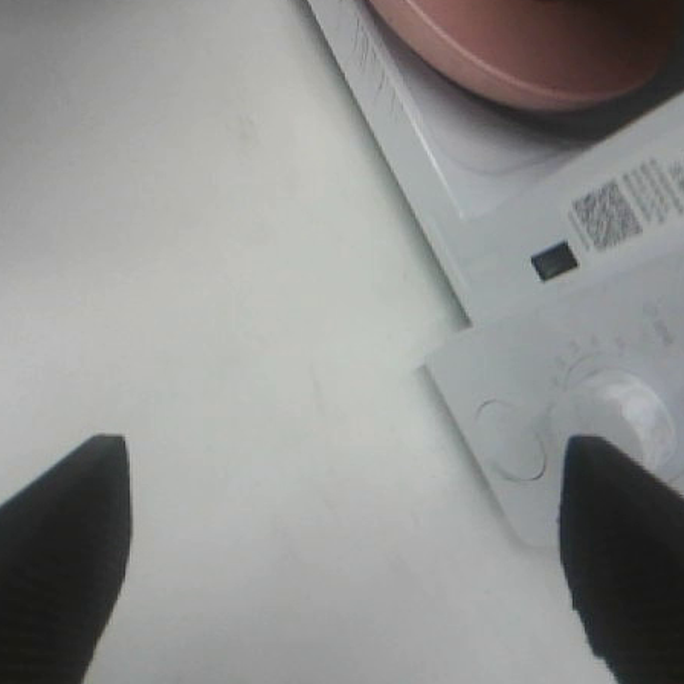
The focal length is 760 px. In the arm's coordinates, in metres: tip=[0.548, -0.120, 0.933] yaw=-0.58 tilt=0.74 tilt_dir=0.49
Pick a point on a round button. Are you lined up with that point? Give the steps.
Round button: at (515, 438)
Going straight down, the gripper lands at: (134, 494)
Gap right in the picture ≈ 0.138 m
Gap up in the picture ≈ 0.022 m
Picture right, in the arm's axes = (cos(yaw), sin(yaw)) = (cos(-0.58), sin(-0.58)) = (0.836, -0.548)
Picture up, in the arm's axes = (-sin(yaw), cos(yaw)) = (0.548, 0.836)
Move = gap right × picture right + gap up × picture up = 0.138 × (0.836, -0.548) + 0.022 × (0.548, 0.836) = (0.127, -0.057) m
Target = tip + move = (0.548, -0.120) + (0.127, -0.057) = (0.675, -0.177) m
Length of the move = √(0.127² + (-0.057)²) = 0.139 m
Lined up (within 0.02 m)? 0.139 ≥ 0.02, so no
